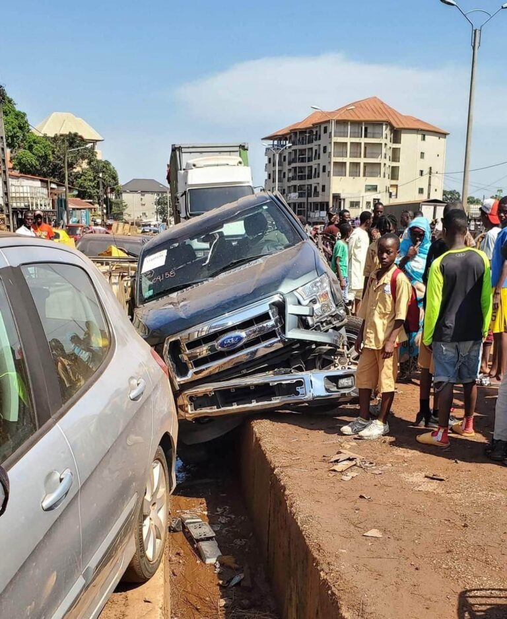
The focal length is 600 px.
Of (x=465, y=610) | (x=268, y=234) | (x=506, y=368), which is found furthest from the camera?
(x=268, y=234)

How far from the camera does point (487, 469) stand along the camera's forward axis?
4.23 metres

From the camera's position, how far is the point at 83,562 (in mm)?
2145

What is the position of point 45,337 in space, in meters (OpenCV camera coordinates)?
(-0.82, 0.11, 2.34)

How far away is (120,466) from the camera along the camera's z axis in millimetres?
2592

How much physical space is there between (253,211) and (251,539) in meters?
3.40

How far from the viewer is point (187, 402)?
198 inches

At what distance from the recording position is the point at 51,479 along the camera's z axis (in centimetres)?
197

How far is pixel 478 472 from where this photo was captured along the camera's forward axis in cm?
419

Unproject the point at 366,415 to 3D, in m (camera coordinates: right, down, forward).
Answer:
(0.96, 0.89, 5.05)

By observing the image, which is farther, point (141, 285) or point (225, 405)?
point (141, 285)

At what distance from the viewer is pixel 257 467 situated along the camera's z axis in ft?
16.2

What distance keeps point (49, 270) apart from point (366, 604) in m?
2.04

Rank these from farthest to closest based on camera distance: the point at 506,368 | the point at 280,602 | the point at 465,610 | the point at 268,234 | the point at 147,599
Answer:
the point at 268,234
the point at 506,368
the point at 280,602
the point at 147,599
the point at 465,610

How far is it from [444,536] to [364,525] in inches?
17.4

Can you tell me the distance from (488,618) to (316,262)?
3521 millimetres

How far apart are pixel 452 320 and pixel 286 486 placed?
1.75 metres

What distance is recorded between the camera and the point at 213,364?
501 cm

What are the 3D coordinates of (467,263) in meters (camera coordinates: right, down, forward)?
(1.59, -0.34, 4.42)

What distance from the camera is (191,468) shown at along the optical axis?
6.24 m

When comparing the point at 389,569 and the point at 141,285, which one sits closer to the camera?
the point at 389,569

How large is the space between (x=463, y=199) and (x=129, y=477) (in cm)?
1703

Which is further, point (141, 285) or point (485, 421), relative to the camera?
point (141, 285)
